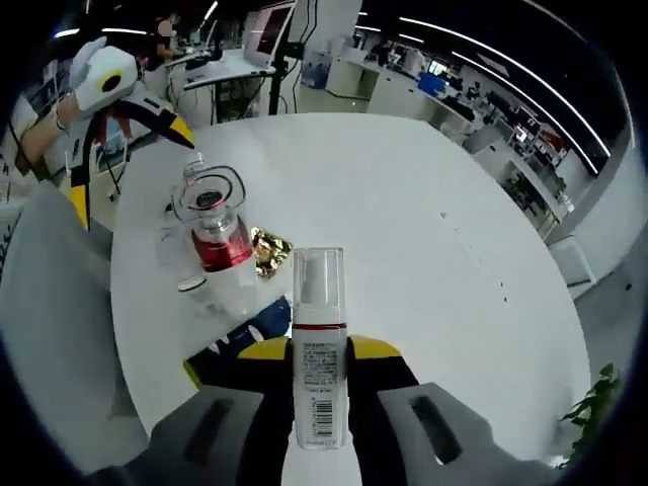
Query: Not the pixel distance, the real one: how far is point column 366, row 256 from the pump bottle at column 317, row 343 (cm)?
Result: About 21.1 centimetres
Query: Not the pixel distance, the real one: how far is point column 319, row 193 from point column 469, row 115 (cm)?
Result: About 227.6 centimetres
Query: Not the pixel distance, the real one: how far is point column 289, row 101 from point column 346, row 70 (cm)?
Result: About 173.6 centimetres
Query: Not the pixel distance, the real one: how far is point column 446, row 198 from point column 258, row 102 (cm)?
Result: About 189.3 centimetres
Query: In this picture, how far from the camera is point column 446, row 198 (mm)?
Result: About 441 millimetres
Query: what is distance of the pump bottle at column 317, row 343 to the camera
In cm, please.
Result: About 9.9 centimetres
